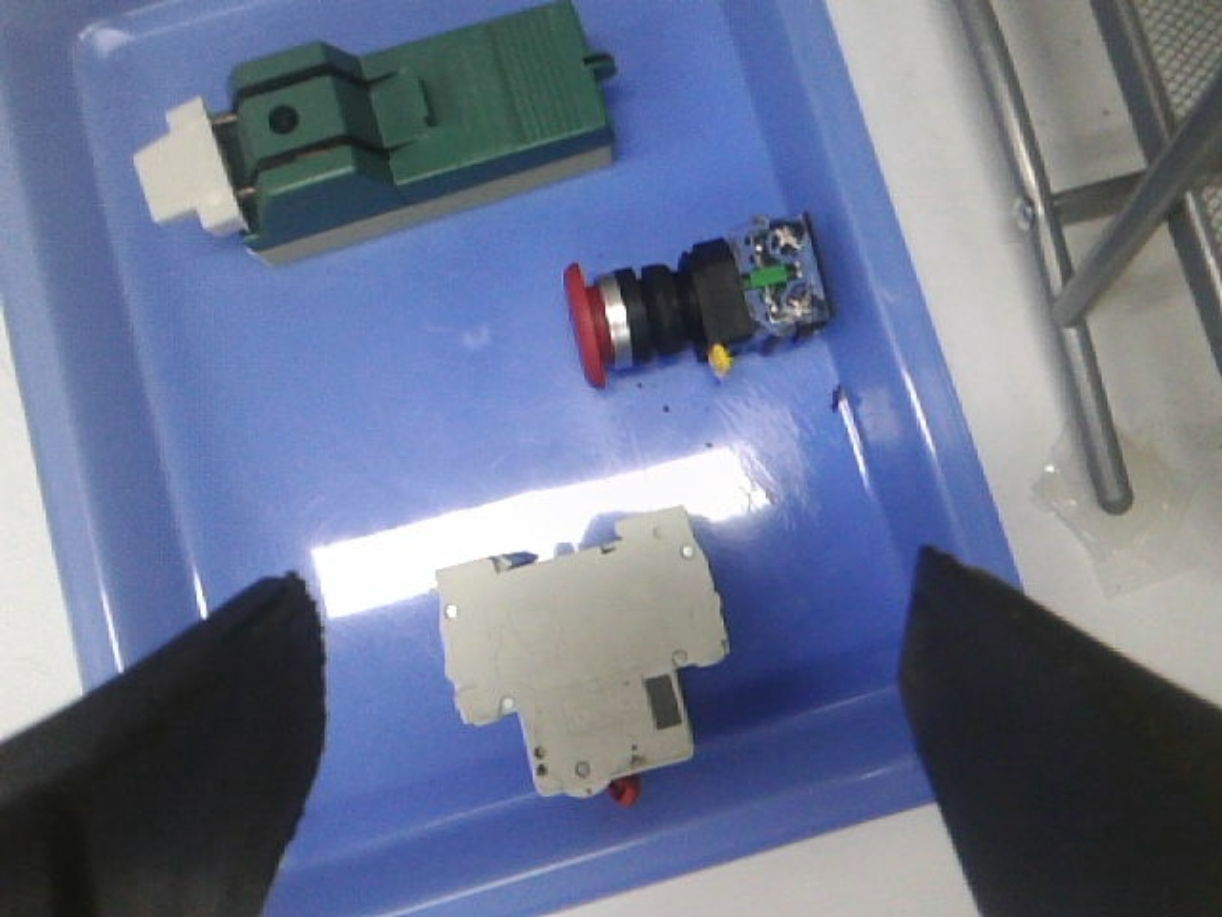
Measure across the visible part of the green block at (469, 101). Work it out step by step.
Actual size ≈ 11.9 cm
Opposite edges: (229, 172), (610, 60)
Size in pixels = sqrt((610 - 229)^2 + (172 - 60)^2) = 397 px
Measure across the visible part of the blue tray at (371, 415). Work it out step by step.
Actual size ≈ 27.5 cm
Opposite edges: (39, 457), (974, 457)
Size in pixels = 974 - 39 = 935 px
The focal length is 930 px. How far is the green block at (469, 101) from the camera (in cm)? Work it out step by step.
Distance = focal length * actual size / size in pixels = 930 * 11.9 / 397 = 27.9 cm
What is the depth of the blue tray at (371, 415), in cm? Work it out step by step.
Distance = focal length * actual size / size in pixels = 930 * 27.5 / 935 = 27.4 cm
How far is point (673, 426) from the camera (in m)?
0.300
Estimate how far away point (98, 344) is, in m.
0.299
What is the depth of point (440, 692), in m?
0.291
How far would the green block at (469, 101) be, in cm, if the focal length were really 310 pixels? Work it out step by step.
Distance = focal length * actual size / size in pixels = 310 * 11.9 / 397 = 9.3 cm
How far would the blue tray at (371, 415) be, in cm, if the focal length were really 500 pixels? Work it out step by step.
Distance = focal length * actual size / size in pixels = 500 * 27.5 / 935 = 14.7 cm
